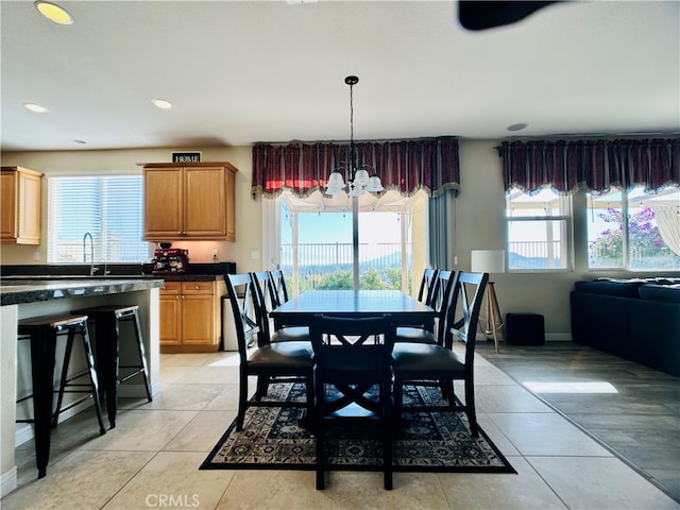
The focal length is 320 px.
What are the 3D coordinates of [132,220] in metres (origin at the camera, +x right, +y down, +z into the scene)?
(-2.95, -0.49, 4.57)

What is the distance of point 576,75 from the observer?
282 centimetres

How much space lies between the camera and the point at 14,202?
4.25 m

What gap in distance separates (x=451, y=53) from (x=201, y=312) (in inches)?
145

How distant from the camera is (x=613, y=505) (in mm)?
1375

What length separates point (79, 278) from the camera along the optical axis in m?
4.10

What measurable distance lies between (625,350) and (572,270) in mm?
1235

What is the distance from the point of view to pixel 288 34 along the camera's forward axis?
2.28m

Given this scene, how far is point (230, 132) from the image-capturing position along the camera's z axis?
4.02 metres

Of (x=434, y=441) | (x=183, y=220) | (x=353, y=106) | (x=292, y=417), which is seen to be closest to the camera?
(x=434, y=441)

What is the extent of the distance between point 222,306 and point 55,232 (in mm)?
2763

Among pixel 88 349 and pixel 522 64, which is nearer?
pixel 88 349

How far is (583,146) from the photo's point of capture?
4.23 m

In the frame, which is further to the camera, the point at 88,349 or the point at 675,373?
the point at 675,373

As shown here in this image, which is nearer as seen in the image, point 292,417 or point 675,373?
point 292,417

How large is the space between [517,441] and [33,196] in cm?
618

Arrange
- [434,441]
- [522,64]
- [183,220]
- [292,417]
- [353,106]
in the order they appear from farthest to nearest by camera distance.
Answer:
[183,220] > [353,106] > [522,64] > [292,417] > [434,441]

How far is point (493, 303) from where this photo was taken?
13.2 feet

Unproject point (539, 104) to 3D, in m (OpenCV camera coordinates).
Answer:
(2.08, -1.57, 3.36)

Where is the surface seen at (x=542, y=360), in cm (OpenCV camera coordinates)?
(215, 112, 341)

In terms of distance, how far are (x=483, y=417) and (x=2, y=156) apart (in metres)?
6.74

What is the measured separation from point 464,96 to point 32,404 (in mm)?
4123

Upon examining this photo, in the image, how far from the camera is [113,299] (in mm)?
2551
